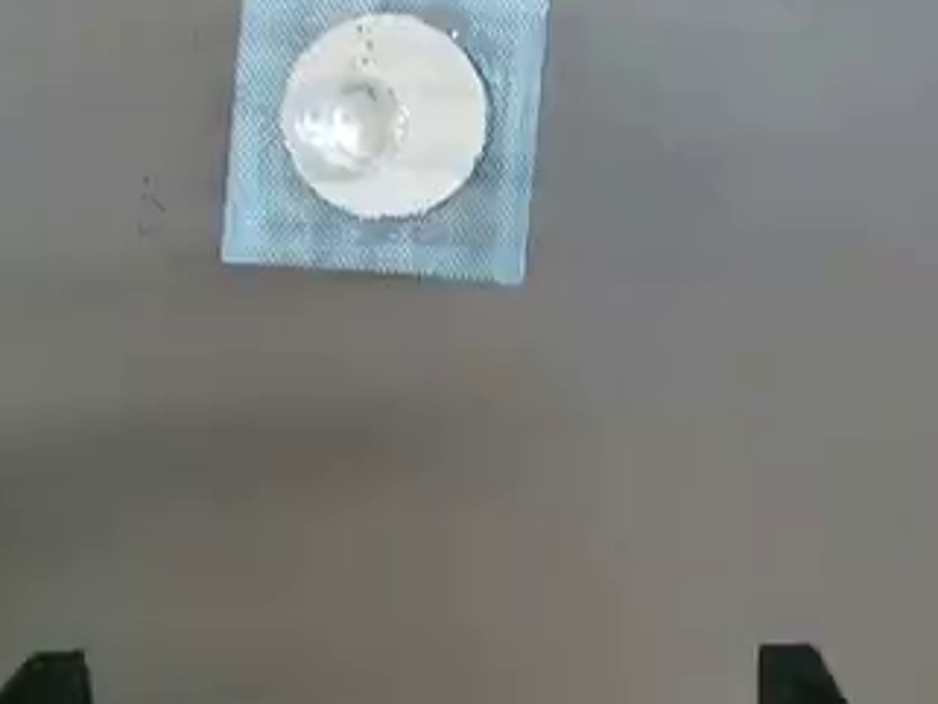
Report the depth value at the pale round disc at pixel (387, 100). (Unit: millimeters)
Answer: roughly 459 millimeters
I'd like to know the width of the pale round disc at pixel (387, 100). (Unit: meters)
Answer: roughly 0.083 meters
